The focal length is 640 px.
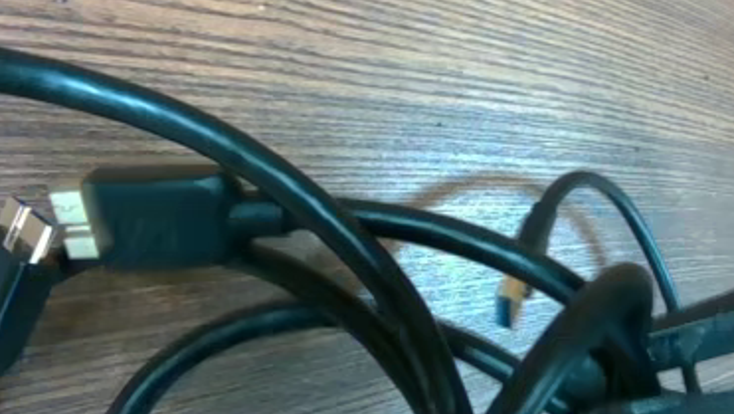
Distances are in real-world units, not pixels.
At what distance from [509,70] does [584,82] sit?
4.2cm

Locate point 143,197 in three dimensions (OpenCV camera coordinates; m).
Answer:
(-0.034, -0.001, 0.106)

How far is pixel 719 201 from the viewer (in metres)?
0.296

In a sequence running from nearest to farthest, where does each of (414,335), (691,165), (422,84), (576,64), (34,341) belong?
(414,335) → (34,341) → (422,84) → (576,64) → (691,165)

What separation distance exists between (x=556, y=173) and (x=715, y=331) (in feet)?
0.402

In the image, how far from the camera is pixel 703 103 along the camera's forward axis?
29.0cm

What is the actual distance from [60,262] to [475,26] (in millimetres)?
141

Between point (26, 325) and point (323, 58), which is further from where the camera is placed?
point (323, 58)

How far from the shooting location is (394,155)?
0.605 feet

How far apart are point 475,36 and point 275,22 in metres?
0.069

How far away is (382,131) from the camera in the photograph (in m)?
0.183

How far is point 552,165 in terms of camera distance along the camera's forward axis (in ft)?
0.735

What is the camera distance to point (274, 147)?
16.4cm

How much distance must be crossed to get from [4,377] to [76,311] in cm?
1.7

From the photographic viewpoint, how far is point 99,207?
107mm

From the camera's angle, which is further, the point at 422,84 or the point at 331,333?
the point at 422,84

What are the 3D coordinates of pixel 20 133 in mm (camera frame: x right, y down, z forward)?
(-65, -13, 135)

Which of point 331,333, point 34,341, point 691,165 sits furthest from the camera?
point 691,165

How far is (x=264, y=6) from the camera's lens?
0.541 feet

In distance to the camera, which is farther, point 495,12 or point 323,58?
point 495,12

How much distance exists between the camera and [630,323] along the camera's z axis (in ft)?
0.337

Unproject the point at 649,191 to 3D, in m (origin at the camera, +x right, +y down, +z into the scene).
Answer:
(0.120, -0.007, 0.260)

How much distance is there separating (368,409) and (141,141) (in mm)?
89
